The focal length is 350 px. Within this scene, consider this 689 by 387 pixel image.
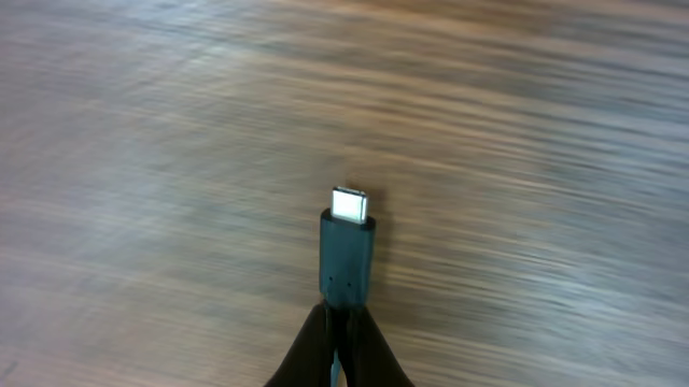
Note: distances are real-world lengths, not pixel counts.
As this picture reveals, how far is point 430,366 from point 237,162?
3.08 inches

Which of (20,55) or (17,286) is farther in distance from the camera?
(17,286)

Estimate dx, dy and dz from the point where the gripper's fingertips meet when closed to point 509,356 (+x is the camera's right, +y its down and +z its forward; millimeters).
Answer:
(47, 11, 1)

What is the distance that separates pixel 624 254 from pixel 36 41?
0.136 m

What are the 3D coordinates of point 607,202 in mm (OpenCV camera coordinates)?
(57, 2, 74)

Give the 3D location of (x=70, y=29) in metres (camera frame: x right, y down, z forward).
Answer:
(-0.055, -0.033, 0.070)

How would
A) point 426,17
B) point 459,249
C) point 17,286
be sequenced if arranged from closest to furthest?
point 426,17, point 459,249, point 17,286

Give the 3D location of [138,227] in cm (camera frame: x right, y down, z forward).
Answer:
(-5.3, 0.9, 9.0)

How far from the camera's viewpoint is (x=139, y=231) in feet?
0.298

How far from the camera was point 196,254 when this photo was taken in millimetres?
92

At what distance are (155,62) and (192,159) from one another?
0.84 inches

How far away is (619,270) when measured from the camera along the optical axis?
8.1 cm

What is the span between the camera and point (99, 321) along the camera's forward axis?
108mm

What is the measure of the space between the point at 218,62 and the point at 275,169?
2.5cm

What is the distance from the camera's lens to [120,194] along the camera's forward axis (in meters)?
0.086

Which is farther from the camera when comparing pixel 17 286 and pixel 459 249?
pixel 17 286

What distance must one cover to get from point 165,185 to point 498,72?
77 millimetres

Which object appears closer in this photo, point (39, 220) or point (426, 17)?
point (426, 17)

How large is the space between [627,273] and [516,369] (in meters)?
0.039

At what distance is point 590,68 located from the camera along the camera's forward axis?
6.3 cm

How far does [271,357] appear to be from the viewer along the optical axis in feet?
0.348

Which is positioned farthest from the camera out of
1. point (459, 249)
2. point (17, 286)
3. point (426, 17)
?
point (17, 286)

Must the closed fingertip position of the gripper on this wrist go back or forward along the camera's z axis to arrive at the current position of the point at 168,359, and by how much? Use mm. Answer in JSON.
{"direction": "forward", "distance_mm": 18}

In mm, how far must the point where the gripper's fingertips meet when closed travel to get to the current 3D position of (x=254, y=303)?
24

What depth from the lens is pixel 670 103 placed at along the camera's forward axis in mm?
65

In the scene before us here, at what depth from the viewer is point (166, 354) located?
0.364ft

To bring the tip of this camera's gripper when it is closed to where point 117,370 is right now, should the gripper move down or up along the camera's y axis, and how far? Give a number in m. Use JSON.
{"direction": "down", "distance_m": 0.026}
